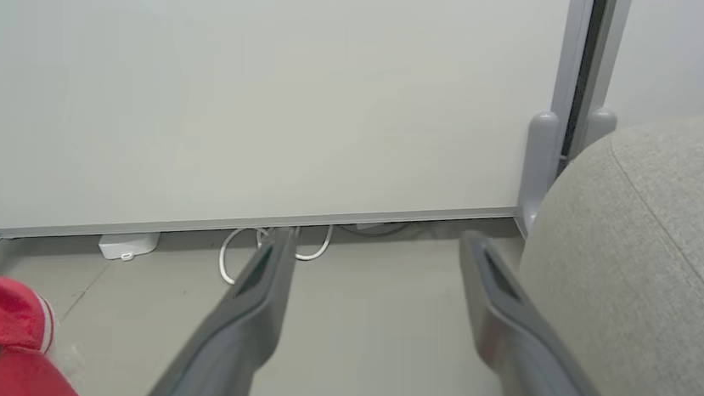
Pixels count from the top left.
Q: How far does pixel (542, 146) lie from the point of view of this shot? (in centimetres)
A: Maybe 59.1 centimetres.
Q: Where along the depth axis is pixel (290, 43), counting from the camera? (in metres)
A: Maybe 0.545 metres.
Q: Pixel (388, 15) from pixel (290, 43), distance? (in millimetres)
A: Around 129 millimetres.
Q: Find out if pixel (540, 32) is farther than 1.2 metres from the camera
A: No.
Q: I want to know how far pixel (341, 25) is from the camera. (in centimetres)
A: The camera is 52.7 centimetres from pixel (341, 25).
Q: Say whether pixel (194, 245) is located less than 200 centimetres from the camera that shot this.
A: Yes.
